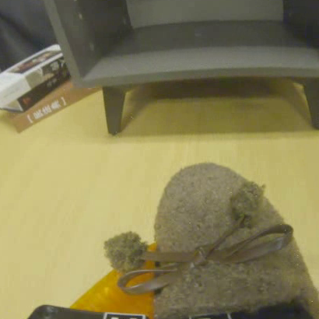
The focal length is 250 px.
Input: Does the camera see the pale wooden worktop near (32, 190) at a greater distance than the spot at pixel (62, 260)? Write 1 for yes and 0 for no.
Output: 1
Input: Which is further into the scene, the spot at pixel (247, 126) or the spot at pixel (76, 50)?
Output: The spot at pixel (247, 126)
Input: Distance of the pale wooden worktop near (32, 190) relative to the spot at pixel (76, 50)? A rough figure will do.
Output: About 0.26 m
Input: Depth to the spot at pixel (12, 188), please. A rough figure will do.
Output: About 0.38 m
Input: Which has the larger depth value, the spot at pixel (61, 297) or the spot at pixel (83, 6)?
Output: The spot at pixel (83, 6)
